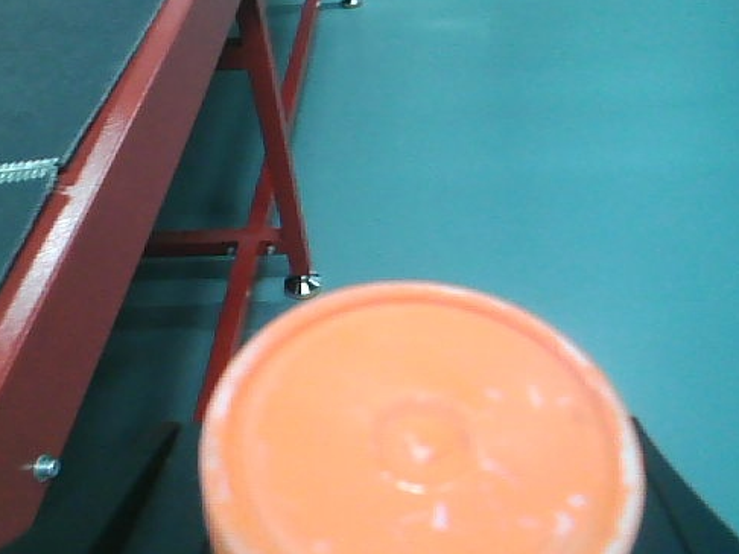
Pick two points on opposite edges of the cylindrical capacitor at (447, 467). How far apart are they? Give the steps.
Physical size ≈ 5.1 cm
Opposite edges: (199, 467), (642, 467)
Apparent size = 642 - 199 = 443 px
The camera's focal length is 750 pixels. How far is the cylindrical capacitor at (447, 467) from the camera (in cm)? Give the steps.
Distance = focal length × physical size / apparent size = 750 × 5.1 / 443 = 8.6 cm
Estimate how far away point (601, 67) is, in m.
2.145
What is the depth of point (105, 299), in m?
0.621
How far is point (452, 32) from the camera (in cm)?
237.0
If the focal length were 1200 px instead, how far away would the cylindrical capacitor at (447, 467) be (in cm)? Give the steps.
Distance = focal length × physical size / apparent size = 1200 × 5.1 / 443 = 13.8 cm
